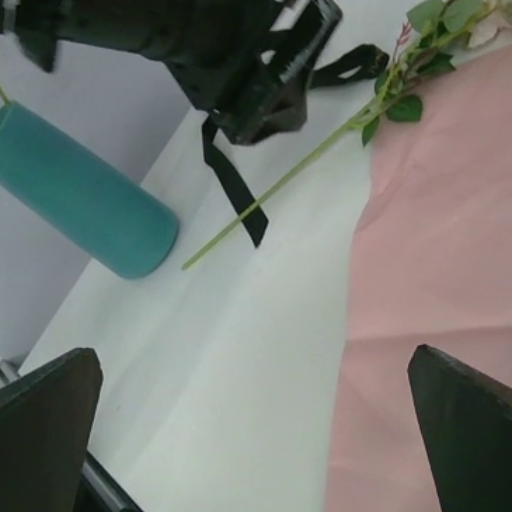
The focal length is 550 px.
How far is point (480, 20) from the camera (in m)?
0.453
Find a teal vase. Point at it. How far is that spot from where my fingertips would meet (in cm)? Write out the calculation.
Where the fingertips would meet: at (252, 362), depth ≈ 14.9 cm
Teal vase: at (108, 218), depth ≈ 57.0 cm
Forward = object depth - fingertip depth = 57.0 - 14.9 = 42.1 cm
Right of the fingertips ≈ -15.3 cm
Down from the fingertips ≈ -10.2 cm
Total distance = √(forward² + right² + down²) = √(42.1² + (-15.3)² + (-10.2)²) = 45.9 cm
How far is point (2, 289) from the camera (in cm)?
72.1
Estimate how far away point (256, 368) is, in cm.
46.3
